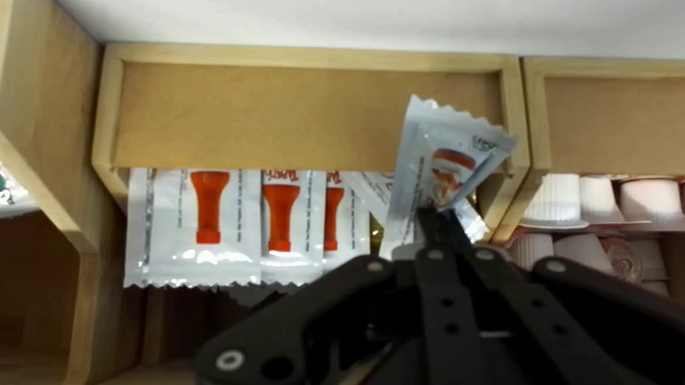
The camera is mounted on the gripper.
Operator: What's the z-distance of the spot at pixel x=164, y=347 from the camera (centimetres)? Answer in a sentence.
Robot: The camera is separated from the spot at pixel x=164, y=347 by 20.5 centimetres.
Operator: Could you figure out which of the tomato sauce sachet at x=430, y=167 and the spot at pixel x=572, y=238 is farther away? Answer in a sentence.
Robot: When the tomato sauce sachet at x=430, y=167 and the spot at pixel x=572, y=238 are compared by camera distance, the farther is the spot at pixel x=572, y=238.
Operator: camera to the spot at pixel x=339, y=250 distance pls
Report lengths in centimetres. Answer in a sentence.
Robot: From the viewpoint of this photo, the spot at pixel x=339, y=250 is 17.8 centimetres away.
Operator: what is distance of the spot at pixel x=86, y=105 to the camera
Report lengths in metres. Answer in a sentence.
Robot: From where the picture was taken, the spot at pixel x=86, y=105 is about 0.160 metres away.
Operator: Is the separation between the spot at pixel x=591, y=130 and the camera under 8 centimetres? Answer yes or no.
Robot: no
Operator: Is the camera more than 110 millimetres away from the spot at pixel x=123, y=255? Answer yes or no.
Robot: yes
